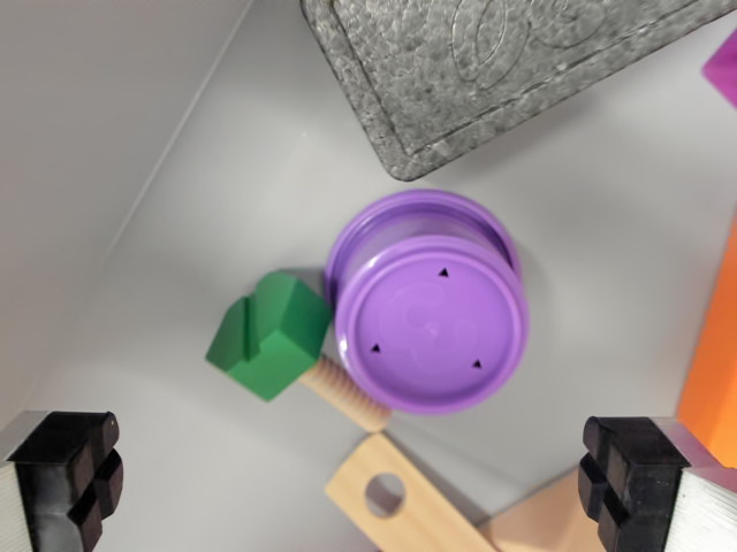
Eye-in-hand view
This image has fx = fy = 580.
> Does nudging the orange block at (707, 411) toward the right edge of the picture mean closing in on the purple cup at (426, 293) sideways?
No
> From the camera's view, is the claim 'the orange block at (707, 411) is not left of the purple cup' mistaken?
No
> If you slide a card upward over the picture from the bottom, which of the purple cup or the orange block at (707, 411) disappears sooner?
The orange block
